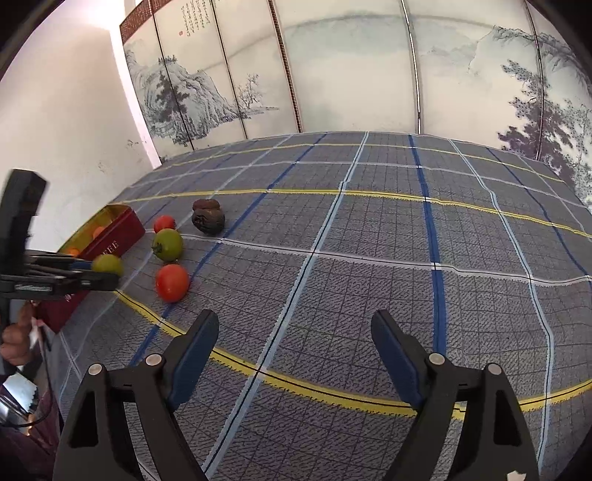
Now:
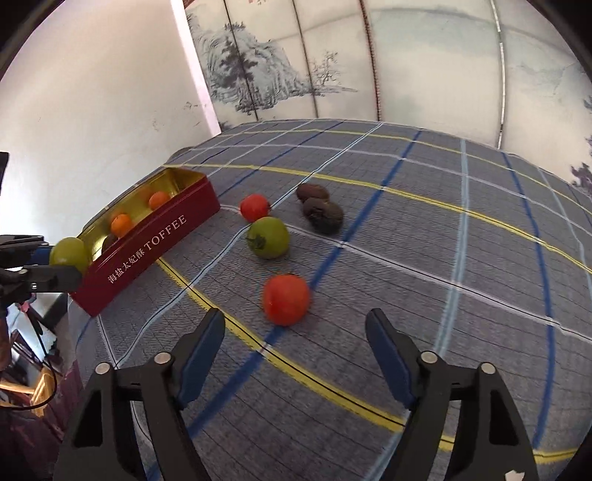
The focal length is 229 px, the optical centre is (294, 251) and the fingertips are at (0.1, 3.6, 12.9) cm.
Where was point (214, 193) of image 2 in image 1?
[138, 220]
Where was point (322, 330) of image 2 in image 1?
[197, 302]
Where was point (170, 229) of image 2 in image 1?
[106, 253]
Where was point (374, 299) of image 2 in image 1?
[238, 275]
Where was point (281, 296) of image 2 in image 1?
[165, 281]
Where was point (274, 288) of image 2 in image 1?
[160, 276]
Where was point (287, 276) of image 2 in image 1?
[169, 266]
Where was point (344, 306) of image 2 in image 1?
[214, 283]
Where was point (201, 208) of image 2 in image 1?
[129, 233]
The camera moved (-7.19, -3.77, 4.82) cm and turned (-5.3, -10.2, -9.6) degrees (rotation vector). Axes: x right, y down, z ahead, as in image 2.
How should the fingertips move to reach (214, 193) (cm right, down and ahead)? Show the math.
In image 1: (138, 220)
Lens distortion: too large to triangulate
Depth by eye ≈ 27.5 cm
Right of the camera ≈ -10.4 cm
Down from the camera ≈ -7.6 cm
From the fingertips = (right, down, depth) − fingertips = (-10.4, -7.6, 27.5) − (0.1, 3.6, 12.9) = (-10.5, -11.2, 14.6) cm
If I closed now, would that point be between the fingertips? no
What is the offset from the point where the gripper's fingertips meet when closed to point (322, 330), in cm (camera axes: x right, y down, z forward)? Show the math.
In image 1: (197, 302)
Lens distortion: too large to triangulate
Depth by eye ≈ 14.4 cm
Right of the camera ≈ 1.8 cm
Down from the camera ≈ 5.2 cm
From the fingertips = (right, down, depth) − fingertips = (1.8, 5.2, 14.4) − (0.1, 3.6, 12.9) = (1.7, 1.6, 1.5) cm
If I closed now, would that point be between the fingertips? no
